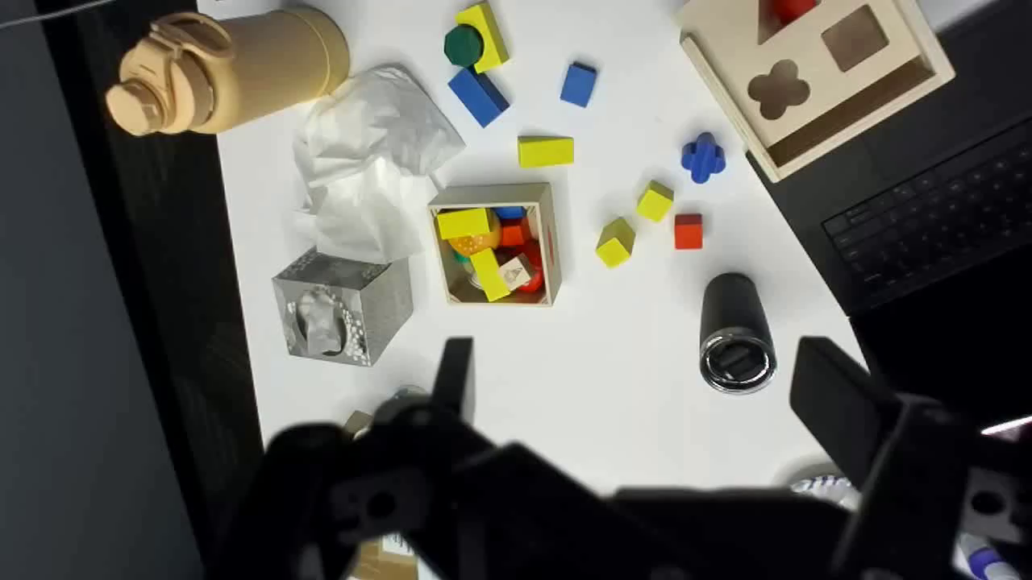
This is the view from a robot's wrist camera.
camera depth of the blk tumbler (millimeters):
592
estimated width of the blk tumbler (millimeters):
64
